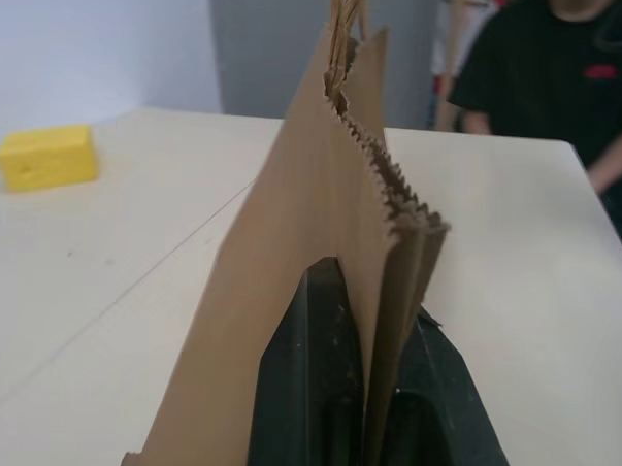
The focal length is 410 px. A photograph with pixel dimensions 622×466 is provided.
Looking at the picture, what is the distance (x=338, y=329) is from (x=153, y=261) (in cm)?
31.4

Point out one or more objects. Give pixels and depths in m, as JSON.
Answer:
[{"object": "black shirt", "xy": [561, 81], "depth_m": 0.887}]

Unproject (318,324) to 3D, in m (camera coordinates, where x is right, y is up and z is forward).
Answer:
(0.001, -0.015, 0.066)

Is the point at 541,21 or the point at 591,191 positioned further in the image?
the point at 541,21

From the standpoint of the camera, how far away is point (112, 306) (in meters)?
0.298

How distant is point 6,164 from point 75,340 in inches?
12.13

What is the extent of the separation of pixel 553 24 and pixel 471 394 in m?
1.065

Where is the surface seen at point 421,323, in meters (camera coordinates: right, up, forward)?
(0.019, -0.015, 0.069)

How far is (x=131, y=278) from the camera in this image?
12.84 inches

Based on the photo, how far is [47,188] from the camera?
19.23 inches

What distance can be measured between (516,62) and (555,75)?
0.088 metres

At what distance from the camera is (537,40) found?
886 millimetres

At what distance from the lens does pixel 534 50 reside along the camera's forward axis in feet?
2.922

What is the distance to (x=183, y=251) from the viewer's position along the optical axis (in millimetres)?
360

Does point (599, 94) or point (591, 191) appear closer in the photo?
point (591, 191)

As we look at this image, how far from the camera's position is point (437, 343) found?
0.067 metres

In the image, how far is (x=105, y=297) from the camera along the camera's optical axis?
308 mm

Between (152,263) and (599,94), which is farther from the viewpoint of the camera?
(599,94)
